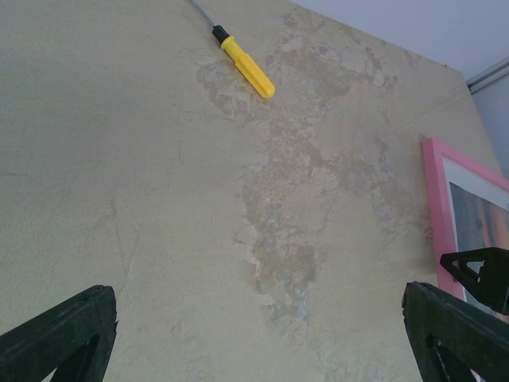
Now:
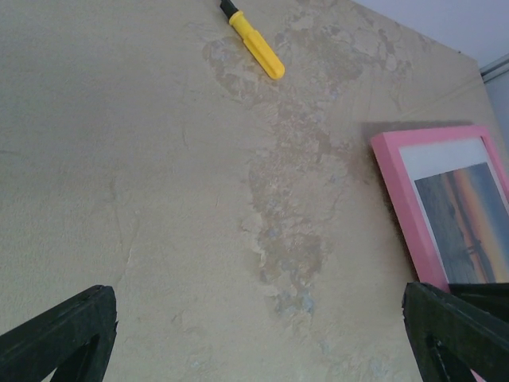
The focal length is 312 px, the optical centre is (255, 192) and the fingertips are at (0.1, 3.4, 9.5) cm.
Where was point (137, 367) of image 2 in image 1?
[138, 375]
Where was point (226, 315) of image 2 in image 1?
[223, 325]
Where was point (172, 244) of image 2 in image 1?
[171, 257]
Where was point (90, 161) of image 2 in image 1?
[92, 181]
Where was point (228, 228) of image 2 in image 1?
[224, 241]
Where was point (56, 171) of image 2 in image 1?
[61, 190]
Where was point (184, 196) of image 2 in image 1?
[181, 211]
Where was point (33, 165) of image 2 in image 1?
[39, 186]
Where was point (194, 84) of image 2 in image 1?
[189, 106]
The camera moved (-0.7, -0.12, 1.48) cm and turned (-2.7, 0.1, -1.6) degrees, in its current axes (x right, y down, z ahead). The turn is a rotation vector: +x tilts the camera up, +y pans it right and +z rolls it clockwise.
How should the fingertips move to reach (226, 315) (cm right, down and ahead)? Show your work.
Same point in image 1: (223, 325)
Lens distortion: small
With the camera's turn undone = (223, 325) rotated by (2.7, -0.1, 1.6) degrees = (220, 307)
Shift in y = 307 - 315 = -8 px, too small to triangulate
Depth ~ 25.2 cm
Right of the camera ~ -2.4 cm
Down from the camera ~ 10.1 cm
Offset = (right, down, depth) - fingertips = (-2.4, 10.1, 25.2) - (0.1, 3.4, 9.5) = (-2.5, 6.7, 15.7) cm
Would the fingertips close on that exact spot? no
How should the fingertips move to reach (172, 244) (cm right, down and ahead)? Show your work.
Same point in image 1: (171, 257)
Lens distortion: small
With the camera's turn undone = (171, 257) rotated by (2.7, -0.1, 1.6) degrees = (170, 239)
Shift in y = 239 - 244 = -5 px, too small to triangulate
Depth ~ 24.6 cm
Right of the camera = (x - centre x) * depth / focal length = (172 - 255) * 24.6 / 312 = -6.5 cm
Down from the camera = (y - centre y) * depth / focal length = (244 - 192) * 24.6 / 312 = 4.1 cm
Offset = (right, down, depth) - fingertips = (-6.5, 4.1, 24.6) - (0.1, 3.4, 9.5) = (-6.6, 0.7, 15.1) cm
Would the fingertips close on that exact spot? no
